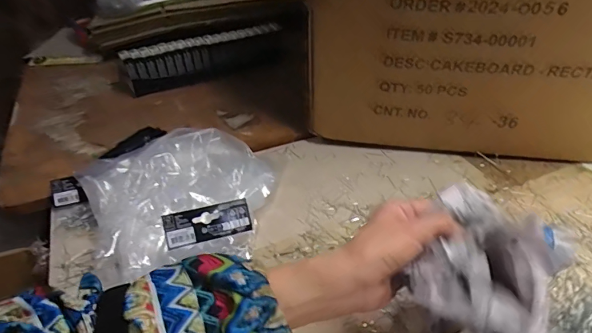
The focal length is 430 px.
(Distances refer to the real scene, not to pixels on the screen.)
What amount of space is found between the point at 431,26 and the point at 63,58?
0.82 meters

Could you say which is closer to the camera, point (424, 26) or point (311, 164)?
point (424, 26)

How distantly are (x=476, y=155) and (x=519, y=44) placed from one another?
0.610ft

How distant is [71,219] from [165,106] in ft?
1.11

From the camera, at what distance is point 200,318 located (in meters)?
0.31

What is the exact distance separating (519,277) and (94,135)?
70.7 cm

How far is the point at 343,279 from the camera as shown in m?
0.33

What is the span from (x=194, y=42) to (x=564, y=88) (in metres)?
0.63

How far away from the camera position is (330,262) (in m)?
0.33

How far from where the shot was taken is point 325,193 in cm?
60.4

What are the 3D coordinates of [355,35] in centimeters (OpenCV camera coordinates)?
(8.3, -18.3, 59.7)

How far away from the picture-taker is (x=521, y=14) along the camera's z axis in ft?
1.69

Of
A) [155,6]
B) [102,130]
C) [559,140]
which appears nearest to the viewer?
[559,140]

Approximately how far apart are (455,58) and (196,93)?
0.50 metres

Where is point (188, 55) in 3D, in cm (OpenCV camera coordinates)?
(-20.5, -21.1, 81.4)

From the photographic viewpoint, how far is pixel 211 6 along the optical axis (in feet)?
3.12

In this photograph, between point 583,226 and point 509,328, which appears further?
point 583,226

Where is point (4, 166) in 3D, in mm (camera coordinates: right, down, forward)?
(-450, 0, 659)

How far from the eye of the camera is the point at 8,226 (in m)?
0.68

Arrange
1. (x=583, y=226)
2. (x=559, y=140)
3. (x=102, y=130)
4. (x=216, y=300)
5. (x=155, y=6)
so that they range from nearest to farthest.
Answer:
(x=216, y=300) < (x=583, y=226) < (x=559, y=140) < (x=102, y=130) < (x=155, y=6)

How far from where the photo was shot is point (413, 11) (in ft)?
1.75

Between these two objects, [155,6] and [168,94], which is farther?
[155,6]

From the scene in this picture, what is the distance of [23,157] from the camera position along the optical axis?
0.66 meters
